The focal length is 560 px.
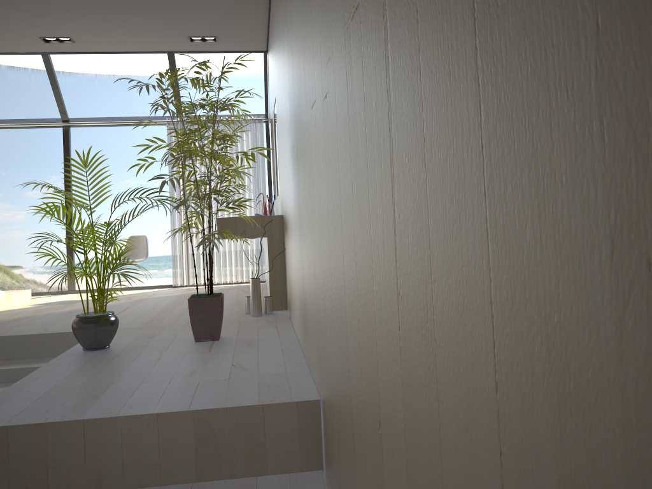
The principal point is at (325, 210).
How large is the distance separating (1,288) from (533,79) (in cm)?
1725

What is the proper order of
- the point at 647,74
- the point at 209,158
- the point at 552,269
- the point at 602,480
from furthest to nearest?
1. the point at 209,158
2. the point at 552,269
3. the point at 602,480
4. the point at 647,74

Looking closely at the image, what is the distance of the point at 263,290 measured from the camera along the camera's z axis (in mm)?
6186

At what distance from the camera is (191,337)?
3547mm

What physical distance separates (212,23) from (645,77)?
5.78 meters

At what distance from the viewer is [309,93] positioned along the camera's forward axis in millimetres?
2123

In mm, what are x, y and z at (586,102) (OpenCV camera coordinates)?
(170, -71, 369)

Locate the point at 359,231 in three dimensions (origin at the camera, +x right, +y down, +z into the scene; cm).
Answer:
(7, 4, 121)

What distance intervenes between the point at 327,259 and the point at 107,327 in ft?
6.57

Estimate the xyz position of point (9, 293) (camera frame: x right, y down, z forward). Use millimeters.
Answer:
(-3290, 864, 5854)

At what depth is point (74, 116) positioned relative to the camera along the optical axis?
53.6 feet

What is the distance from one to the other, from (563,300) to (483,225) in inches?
5.8

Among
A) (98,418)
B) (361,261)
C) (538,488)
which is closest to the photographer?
(538,488)

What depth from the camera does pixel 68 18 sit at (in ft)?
17.5

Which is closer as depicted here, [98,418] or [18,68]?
[98,418]

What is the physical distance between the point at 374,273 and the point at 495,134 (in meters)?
0.59

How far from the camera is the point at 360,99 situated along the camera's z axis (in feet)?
3.70

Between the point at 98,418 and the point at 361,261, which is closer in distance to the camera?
the point at 361,261

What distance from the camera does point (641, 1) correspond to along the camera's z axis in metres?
0.31

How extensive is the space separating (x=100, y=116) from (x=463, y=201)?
694 inches

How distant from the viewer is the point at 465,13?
1.86 feet

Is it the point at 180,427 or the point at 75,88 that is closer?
the point at 180,427

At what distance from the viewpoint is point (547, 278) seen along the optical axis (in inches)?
16.9
